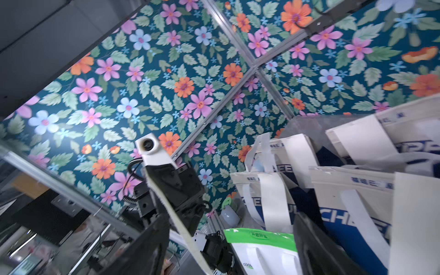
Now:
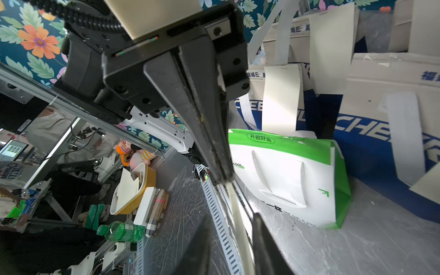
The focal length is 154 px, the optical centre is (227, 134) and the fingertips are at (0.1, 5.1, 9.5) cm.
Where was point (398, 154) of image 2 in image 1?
[367, 237]
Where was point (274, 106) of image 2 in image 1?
[270, 202]
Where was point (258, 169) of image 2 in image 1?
[265, 267]
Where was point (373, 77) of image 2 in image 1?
[327, 180]
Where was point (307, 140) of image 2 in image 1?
[289, 235]
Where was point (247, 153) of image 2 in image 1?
[253, 251]
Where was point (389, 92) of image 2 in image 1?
[341, 190]
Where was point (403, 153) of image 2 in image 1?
[369, 236]
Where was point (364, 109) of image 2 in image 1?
[334, 202]
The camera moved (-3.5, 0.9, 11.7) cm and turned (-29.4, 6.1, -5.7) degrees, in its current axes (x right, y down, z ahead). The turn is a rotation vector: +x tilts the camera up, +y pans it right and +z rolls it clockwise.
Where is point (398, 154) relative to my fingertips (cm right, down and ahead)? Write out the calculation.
Match in image 1: (367, 237)
Lens distortion: small
With the camera's turn undone = (367, 237) rotated by (29.4, -6.1, 5.7) degrees = (315, 151)
Disparity in x = 315 - 398 = -83 px
Pixels from centre = 315 - 227 = 88 px
Depth = (focal length · move right - pixels from centre · move ahead) / disparity = (154 · (-3.5) - 88 · 11.7) / (-83) = (-539 - 1029.6) / (-83) = -1568.6 / (-83) = 18.9 cm
Right of the camera = (x - centre x) · depth / focal length = (398 - 227) · 18.9 / 154 = 21.0 cm
Down from the camera = (y - centre y) · depth / focal length = (154 - 134) · 18.9 / 154 = 2.5 cm
Offset = (right, down, depth) - fingertips = (21.0, 2.5, 18.9) - (0.1, 5.1, 9.5) = (20.9, -2.6, 9.4) cm
Would the fingertips close on that exact spot? no
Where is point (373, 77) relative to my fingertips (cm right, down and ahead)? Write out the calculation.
Match in image 1: (327, 180)
Lens distortion: small
With the camera's turn undone = (327, 180) rotated by (29.4, -6.1, 5.7) degrees = (302, 107)
Disparity in x = 302 - 373 = -71 px
Pixels from centre = 302 - 227 = 75 px
Depth = (focal length · move right - pixels from centre · move ahead) / disparity = (154 · (-3.5) - 75 · 11.7) / (-71) = (-539 - 877.5) / (-71) = -1416.5 / (-71) = 20.0 cm
Right of the camera ≈ 19.0 cm
Down from the camera ≈ -6.8 cm
Offset = (right, down, depth) - fingertips = (19.0, -6.8, 20.0) - (0.1, 5.1, 9.5) = (18.9, -11.9, 10.5) cm
Would the fingertips close on that exact spot? no
